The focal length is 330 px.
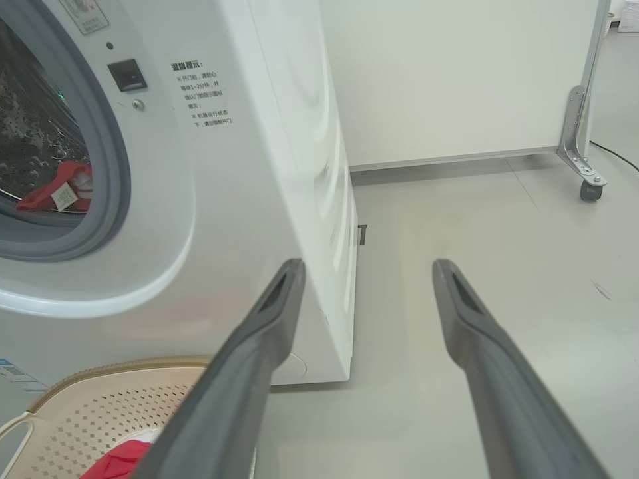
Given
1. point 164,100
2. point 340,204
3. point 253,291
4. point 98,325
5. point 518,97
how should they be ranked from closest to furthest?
point 164,100, point 253,291, point 98,325, point 340,204, point 518,97

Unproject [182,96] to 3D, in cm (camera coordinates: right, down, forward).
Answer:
(-9.3, -9.8, 23.3)

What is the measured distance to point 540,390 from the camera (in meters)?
0.06

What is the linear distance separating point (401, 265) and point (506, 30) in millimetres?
541

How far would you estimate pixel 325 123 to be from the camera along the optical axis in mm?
489

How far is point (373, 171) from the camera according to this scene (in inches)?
38.98

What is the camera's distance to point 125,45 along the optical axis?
231 millimetres

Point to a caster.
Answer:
(589,189)

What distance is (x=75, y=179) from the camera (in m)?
0.40

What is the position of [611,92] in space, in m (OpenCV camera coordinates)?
(1.140, -0.581, 1.141)

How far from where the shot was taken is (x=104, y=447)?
472 millimetres

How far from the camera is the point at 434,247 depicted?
2.257 ft

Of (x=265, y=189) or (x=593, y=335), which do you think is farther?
(x=593, y=335)

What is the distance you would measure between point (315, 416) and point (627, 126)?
1.24 m

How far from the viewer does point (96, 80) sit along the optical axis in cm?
25.0

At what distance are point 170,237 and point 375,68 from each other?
0.61 meters

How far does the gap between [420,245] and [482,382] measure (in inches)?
26.04

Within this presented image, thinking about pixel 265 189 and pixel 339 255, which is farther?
pixel 339 255
